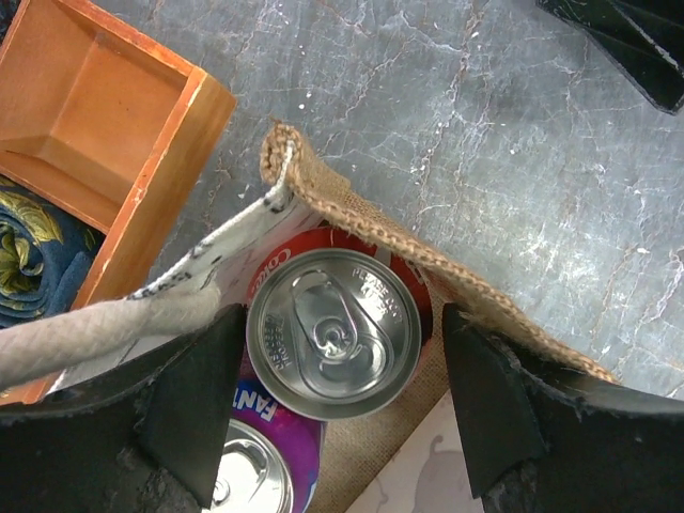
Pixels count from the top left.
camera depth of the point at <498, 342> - 4.0 in
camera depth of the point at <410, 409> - 9.6 in
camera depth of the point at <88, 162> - 9.4 in
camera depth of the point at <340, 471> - 9.9 in
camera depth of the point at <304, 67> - 9.1 in
